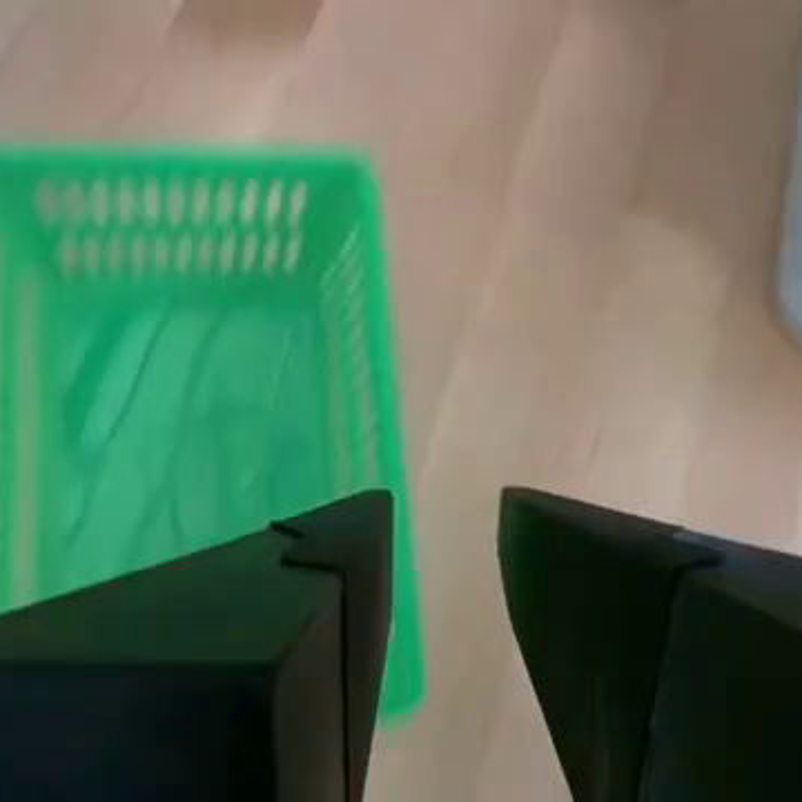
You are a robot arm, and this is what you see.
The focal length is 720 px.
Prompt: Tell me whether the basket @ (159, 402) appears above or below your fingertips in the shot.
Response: The basket @ (159, 402) appears above the fingertips in the shot.

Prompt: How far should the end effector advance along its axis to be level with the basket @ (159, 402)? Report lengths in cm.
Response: Still 13 cm.

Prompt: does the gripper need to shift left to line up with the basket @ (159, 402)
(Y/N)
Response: Y.

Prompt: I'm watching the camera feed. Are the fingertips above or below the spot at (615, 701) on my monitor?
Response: In the photo, the fingertips are above the spot at (615, 701).

